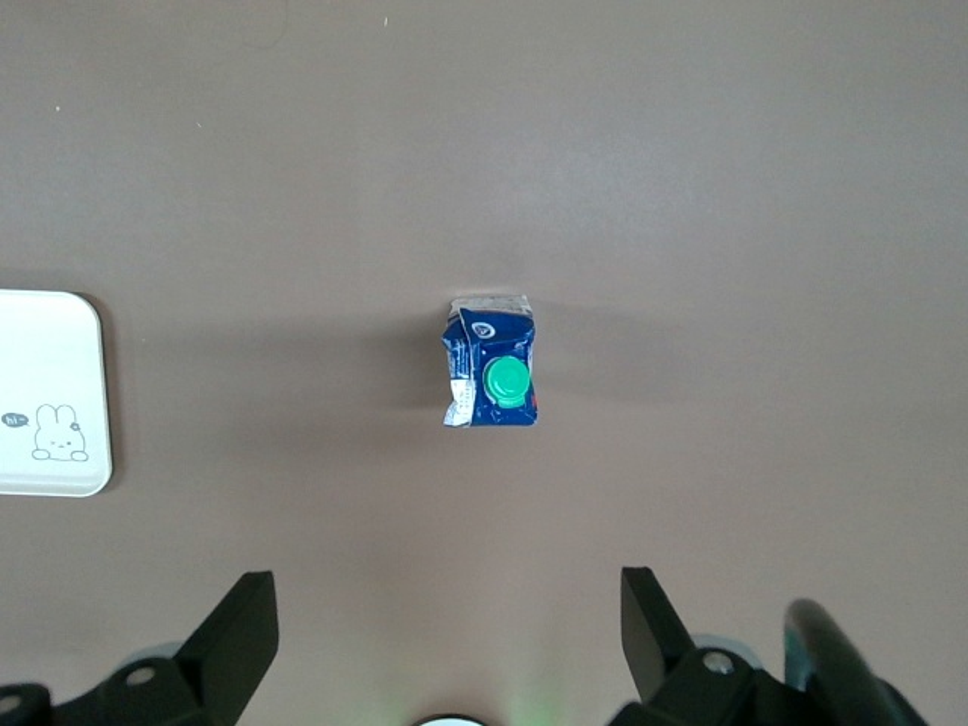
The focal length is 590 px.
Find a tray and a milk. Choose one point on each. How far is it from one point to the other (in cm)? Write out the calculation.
Tray: pixel (46, 365), depth ~ 60.1 cm
Milk: pixel (495, 380), depth ~ 40.0 cm
Offset across the image ~ 46.4 cm
Depth offset = 60.1 - 40.0 = 20.1 cm
Straight-line distance = sqrt(offset across the image**2 + depth offset**2) = sqrt(46.4**2 + 20.1**2) = 50.6 cm
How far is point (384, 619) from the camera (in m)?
0.665
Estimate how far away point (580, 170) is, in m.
0.566
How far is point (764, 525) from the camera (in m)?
0.638
